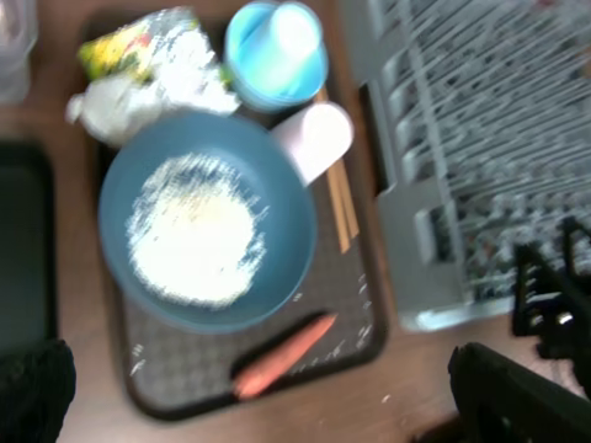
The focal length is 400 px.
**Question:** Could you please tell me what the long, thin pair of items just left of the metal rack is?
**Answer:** A pair of wooden chopsticks

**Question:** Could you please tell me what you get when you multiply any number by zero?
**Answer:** Always zero

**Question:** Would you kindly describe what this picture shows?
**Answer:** A blurry view from above shows a dark tray on a wooden surface holding a blue bowl with something pale in it, a light blue cup, a colourful packet and a reddish-handled item, with a grey rack to the right.

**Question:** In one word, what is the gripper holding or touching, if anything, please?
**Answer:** Nothing

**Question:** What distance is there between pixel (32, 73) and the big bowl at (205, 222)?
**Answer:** Straight line: 21.1 centimetres.

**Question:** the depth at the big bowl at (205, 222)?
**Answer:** Maybe 39.5 centimetres.

